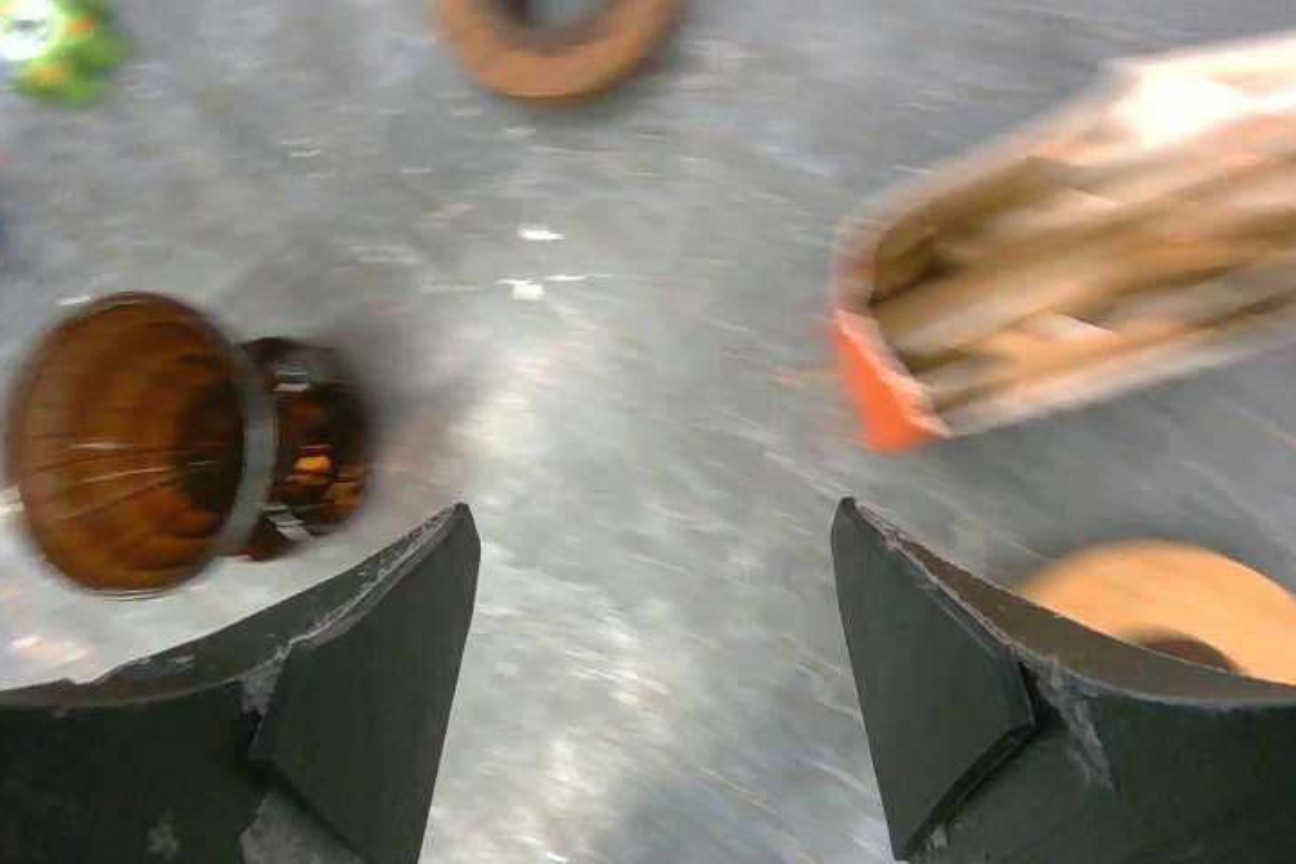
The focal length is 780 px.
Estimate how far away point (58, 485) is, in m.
0.255
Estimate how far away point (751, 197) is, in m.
0.318
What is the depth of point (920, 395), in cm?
18.5
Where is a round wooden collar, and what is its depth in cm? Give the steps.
Position in the image: (546, 63)
Opposite edges: (454, 51), (652, 51)
Size in the image = 652 − 454 = 198 px
Actual size ≈ 8.0 cm
Depth = focal length × actual size ÷ size in the image = 780 × 8.0 ÷ 198 = 31.5 cm
